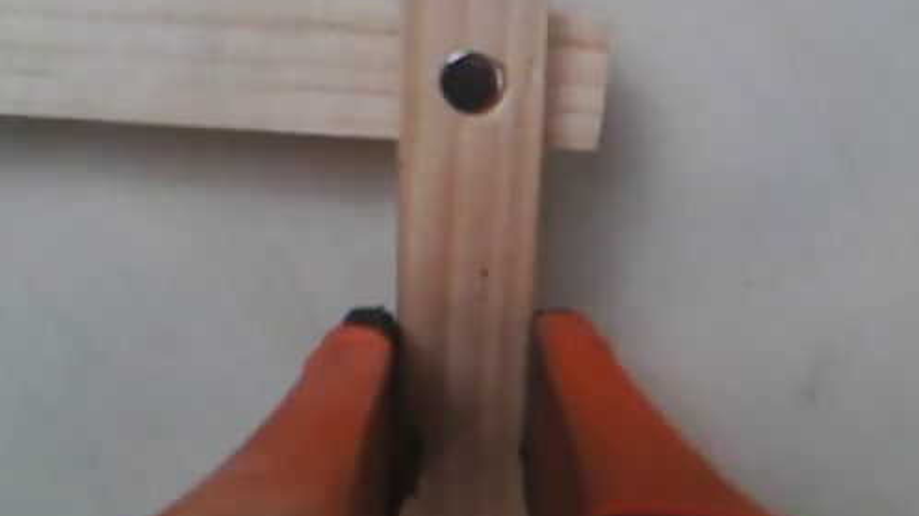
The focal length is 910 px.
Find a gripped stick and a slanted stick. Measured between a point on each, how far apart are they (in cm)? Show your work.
Gripped stick: pixel (474, 210), depth ≈ 10.6 cm
Slanted stick: pixel (123, 64), depth ≈ 11.3 cm
Difference across the image ≈ 4.6 cm
Depth difference = 11.3 - 10.6 = 0.7 cm
Straight-line distance = sqrt(difference across the image^2 + depth difference^2) = sqrt(4.6^2 + 0.7^2) = 4.7 cm
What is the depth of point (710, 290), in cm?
15.2
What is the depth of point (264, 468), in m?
0.075
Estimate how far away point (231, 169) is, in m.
0.138
